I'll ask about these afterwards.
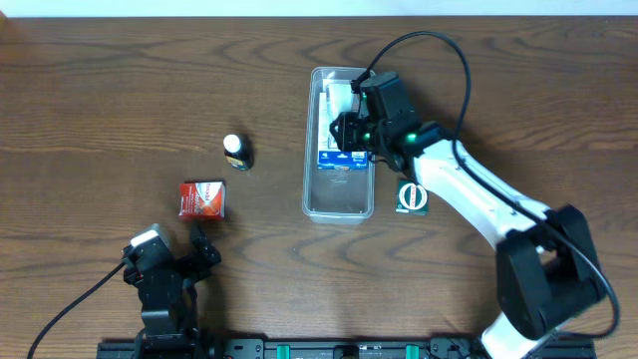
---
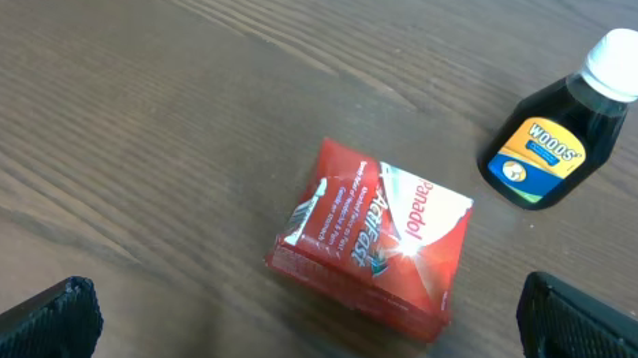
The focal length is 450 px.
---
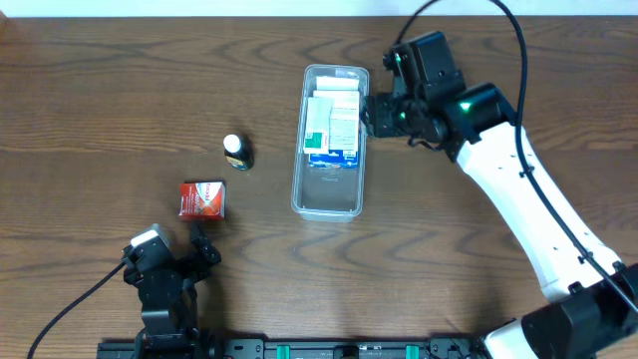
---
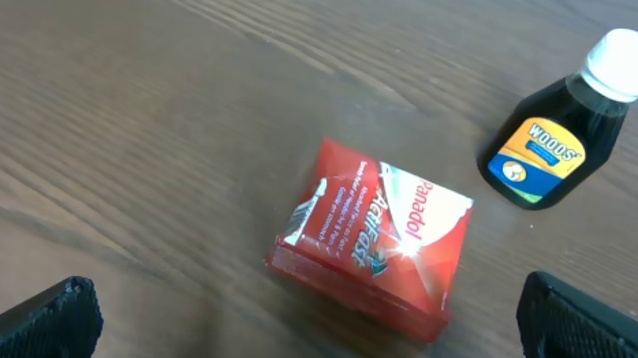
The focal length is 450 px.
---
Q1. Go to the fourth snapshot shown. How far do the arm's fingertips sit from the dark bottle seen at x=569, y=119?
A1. 19.4 cm

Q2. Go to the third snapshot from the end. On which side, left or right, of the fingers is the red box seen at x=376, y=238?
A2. right

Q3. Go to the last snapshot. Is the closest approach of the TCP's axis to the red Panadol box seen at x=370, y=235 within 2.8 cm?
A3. nope

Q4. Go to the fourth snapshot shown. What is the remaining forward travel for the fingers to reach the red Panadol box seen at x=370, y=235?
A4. 9.4 cm

